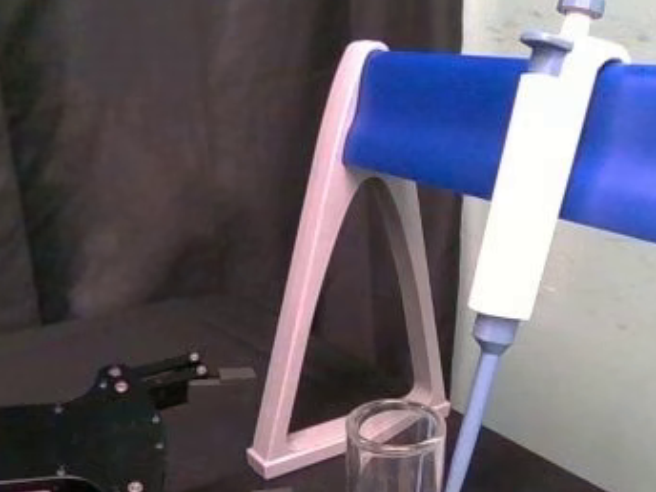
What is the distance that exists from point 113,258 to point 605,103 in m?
0.550

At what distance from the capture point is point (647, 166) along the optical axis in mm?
303

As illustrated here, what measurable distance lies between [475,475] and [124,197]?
0.435m

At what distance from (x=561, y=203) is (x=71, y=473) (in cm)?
23.8

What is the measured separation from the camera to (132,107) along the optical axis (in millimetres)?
725

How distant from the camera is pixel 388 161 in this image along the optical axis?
435 mm

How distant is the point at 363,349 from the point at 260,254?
207 mm

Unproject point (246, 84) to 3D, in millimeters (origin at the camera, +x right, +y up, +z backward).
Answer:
(-82, 162, -777)

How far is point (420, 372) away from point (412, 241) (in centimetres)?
11.7

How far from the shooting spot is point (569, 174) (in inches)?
13.00

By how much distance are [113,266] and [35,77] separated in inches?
7.58

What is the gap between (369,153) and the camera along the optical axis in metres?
0.447

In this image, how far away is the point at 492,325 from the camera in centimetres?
32.7

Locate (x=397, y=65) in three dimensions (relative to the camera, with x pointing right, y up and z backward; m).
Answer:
(0.039, 0.101, -0.434)

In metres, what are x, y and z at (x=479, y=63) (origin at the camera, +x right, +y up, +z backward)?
(0.077, 0.092, -0.389)

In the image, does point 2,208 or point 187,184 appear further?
point 187,184

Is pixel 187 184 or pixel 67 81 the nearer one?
pixel 67 81

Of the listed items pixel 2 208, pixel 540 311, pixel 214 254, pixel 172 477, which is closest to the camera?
pixel 172 477

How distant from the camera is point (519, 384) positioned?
3.006 feet

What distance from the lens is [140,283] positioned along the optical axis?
0.776 metres

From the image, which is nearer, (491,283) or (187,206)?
(491,283)

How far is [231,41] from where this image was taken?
758 mm

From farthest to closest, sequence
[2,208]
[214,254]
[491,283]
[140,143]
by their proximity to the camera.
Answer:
[214,254], [140,143], [2,208], [491,283]
